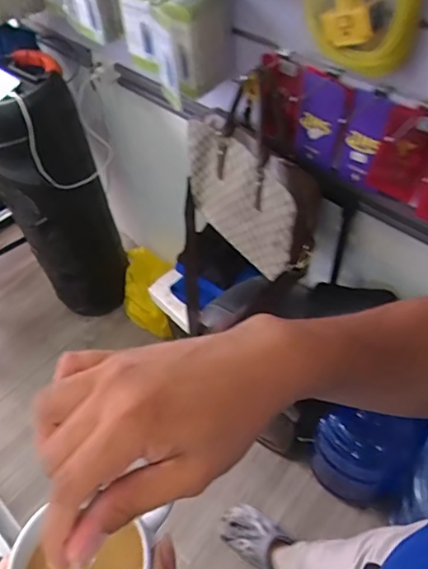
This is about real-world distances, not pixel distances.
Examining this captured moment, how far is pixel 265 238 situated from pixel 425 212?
1.014ft

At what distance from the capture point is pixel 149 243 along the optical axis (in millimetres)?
1839

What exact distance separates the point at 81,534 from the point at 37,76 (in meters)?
1.123

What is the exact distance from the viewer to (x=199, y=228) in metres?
1.366

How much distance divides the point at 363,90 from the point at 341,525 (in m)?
1.159

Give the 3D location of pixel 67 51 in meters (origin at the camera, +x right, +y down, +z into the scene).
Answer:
(-0.395, -0.628, 1.269)

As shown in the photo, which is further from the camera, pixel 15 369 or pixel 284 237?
pixel 15 369

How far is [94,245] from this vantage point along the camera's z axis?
4.992 feet

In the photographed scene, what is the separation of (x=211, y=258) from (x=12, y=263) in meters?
0.881

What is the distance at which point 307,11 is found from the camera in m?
0.676

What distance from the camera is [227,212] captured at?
1054mm

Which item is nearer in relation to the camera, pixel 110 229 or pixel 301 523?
pixel 301 523

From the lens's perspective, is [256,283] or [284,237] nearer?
[284,237]

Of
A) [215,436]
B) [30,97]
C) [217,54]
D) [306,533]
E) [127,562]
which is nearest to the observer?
[215,436]

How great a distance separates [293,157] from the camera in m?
0.895

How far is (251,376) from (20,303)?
1.764m

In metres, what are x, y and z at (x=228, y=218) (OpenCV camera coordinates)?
(0.033, -0.146, 1.059)

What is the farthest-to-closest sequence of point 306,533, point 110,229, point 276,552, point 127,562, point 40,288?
point 40,288
point 110,229
point 306,533
point 276,552
point 127,562

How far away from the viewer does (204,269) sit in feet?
4.262

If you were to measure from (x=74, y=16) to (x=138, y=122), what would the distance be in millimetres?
333

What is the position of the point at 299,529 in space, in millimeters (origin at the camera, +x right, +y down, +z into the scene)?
(234, 669, 1353)

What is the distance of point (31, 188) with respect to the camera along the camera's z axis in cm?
124.3

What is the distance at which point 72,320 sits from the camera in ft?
5.691
